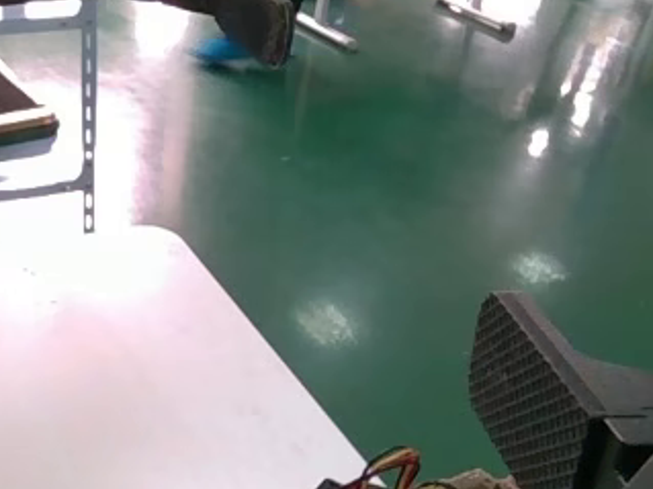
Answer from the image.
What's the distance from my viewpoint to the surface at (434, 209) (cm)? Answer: About 265.6 cm.
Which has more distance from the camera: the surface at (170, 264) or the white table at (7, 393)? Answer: The surface at (170, 264).
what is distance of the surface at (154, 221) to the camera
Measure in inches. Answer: About 93.4 in.
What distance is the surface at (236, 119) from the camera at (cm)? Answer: About 300.0 cm.
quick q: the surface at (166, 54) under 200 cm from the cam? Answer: No.
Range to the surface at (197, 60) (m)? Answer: About 3.409 m.
